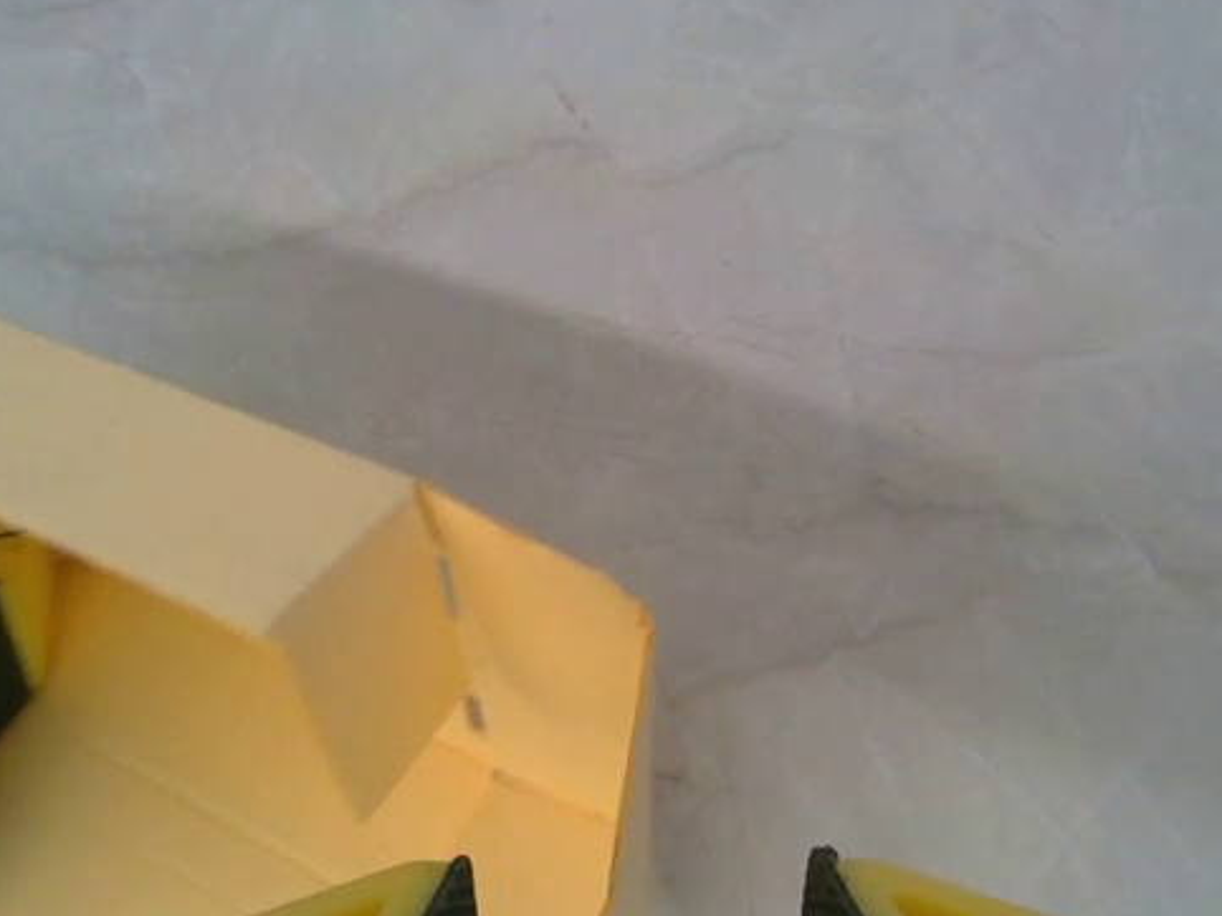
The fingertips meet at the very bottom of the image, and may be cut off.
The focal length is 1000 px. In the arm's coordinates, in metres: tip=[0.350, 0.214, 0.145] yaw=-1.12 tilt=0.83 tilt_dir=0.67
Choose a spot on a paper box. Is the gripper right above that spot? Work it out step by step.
Paper box: pixel (322, 674)
Where the gripper would land: (780, 901)
Offset right in the image ~ -0.060 m
Offset up in the image ~ 0.035 m
Image right, in the arm's axes = (cos(yaw), sin(yaw)) = (cos(-1.12), sin(-1.12)) = (0.436, -0.900)
Image up, in the arm's axes = (-sin(yaw), cos(yaw)) = (0.900, 0.436)
Move = offset right * image right + offset up * image up = -0.060 * (0.436, -0.900) + 0.035 * (0.900, 0.436) = (0.005, 0.069) m
Target = tip + move = (0.350, 0.214) + (0.005, 0.069) = (0.355, 0.283) m
Length of the move = sqrt(0.005**2 + 0.069**2) = 0.069 m
Lined up (within 0.02 m)? 0.069 >= 0.02, so no
